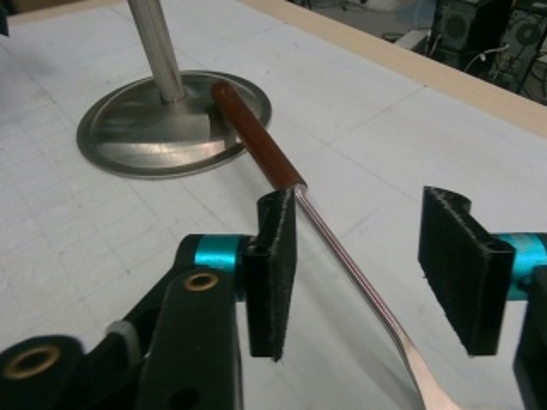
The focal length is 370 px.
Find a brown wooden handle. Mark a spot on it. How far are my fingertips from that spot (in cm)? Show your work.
Where the fingertips would meet: at (350, 226), depth ≈ 11.2 cm
Brown wooden handle: at (282, 175), depth ≈ 20.5 cm
Ahead = object depth - fingertip depth = 20.5 - 11.2 = 9.3 cm
Right of the fingertips ≈ -3.0 cm
Down from the fingertips ≈ -2.3 cm
Total distance = √(ahead² + right² + down²) = √(9.3² + (-3.0)² + (-2.3)²) = 10.0 cm
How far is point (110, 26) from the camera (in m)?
0.422
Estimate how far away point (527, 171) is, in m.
0.263
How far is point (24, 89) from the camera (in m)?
0.324
